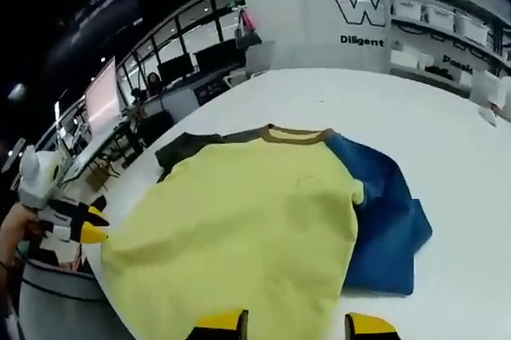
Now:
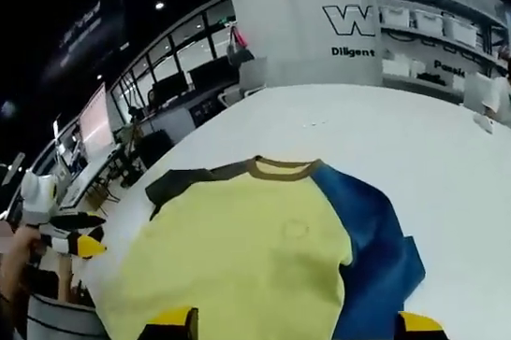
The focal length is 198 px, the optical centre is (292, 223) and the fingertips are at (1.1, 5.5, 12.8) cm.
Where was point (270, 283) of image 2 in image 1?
[282, 231]
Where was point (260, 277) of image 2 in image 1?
[272, 225]
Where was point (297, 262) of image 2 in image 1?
[310, 210]
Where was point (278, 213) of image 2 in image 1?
[291, 171]
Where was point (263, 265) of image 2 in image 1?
[276, 214]
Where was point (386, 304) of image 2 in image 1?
[393, 253]
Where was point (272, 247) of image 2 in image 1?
[285, 199]
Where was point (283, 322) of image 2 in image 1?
[293, 268]
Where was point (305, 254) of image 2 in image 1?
[318, 205]
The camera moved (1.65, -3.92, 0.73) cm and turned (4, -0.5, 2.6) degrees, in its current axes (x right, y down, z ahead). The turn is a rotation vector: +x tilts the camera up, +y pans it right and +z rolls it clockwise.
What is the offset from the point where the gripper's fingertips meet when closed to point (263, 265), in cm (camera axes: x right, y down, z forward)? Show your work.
In image 1: (276, 214)
Lens distortion: small
Corrected for the turn = (276, 214) rotated by (-4, 0.5, -2.6) degrees = (278, 229)
Disparity in y = 229 - 265 = -36 px
Pixels from centre = 229 - 223 = 6 px
Depth = (focal length * move down - pixels from centre * move ahead) / disparity = (198 * (-3.92) - 6 * 0.73) / (-36) = (-776.16 - 4.38) / (-36) = -780.54 / (-36) = 21.7 cm
Right of the camera = (x - centre x) * depth / focal length = (263 - 292) * 21.7 / 198 = -3.2 cm
Down from the camera = (y - centre y) * depth / focal length = (265 - 223) * 21.7 / 198 = 4.6 cm
Offset = (right, down, depth) - fingertips = (-3.2, 4.6, 21.7) - (1.1, 5.5, 12.8) = (-4.3, -0.9, 8.9) cm
Between the fingers? no
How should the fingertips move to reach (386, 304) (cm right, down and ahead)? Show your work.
In image 1: (393, 253)
Lens distortion: too large to triangulate
Depth by eye ~ 15.3 cm
Right of the camera ~ 8.4 cm
Down from the camera ~ 7.3 cm
Offset = (right, down, depth) - fingertips = (8.4, 7.3, 15.3) - (1.1, 5.5, 12.8) = (7.3, 1.8, 2.5) cm
Between the fingers? no
